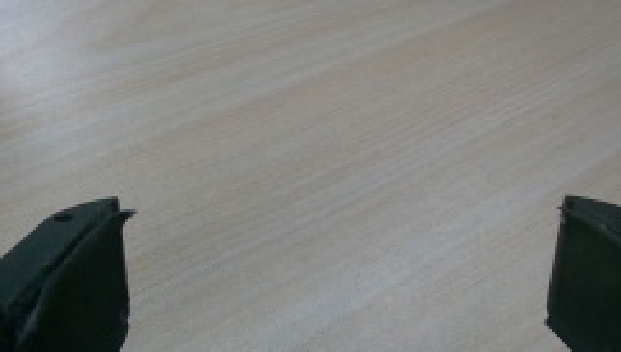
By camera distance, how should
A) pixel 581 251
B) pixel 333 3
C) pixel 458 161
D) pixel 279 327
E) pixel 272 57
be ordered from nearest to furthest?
1. pixel 581 251
2. pixel 279 327
3. pixel 458 161
4. pixel 272 57
5. pixel 333 3

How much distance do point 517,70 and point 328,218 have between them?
102 mm

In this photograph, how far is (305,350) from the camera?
0.435 ft

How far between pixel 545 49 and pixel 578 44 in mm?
15

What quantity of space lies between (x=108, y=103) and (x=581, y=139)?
0.159 m

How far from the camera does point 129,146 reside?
6.79 inches

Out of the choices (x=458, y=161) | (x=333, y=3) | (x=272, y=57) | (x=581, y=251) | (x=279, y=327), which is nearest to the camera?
(x=581, y=251)

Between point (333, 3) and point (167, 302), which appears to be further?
point (333, 3)

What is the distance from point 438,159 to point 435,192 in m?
0.014

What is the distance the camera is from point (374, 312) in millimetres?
140

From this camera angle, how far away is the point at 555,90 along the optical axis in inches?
7.99

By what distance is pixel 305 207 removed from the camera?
0.161m

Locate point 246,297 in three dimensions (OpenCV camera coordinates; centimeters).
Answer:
(-1.6, 3.1, 14.1)

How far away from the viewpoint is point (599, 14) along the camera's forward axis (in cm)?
23.8

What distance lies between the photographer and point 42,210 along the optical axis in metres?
0.154

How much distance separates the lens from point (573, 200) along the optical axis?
9.4cm

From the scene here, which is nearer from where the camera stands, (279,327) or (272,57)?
(279,327)

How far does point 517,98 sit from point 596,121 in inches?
1.08

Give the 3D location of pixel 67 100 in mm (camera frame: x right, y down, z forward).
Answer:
(-82, -25, 184)

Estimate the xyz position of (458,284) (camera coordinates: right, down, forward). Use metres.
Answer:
(0.039, 0.029, 0.147)

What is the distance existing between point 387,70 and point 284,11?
52 mm

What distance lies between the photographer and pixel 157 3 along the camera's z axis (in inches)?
8.83
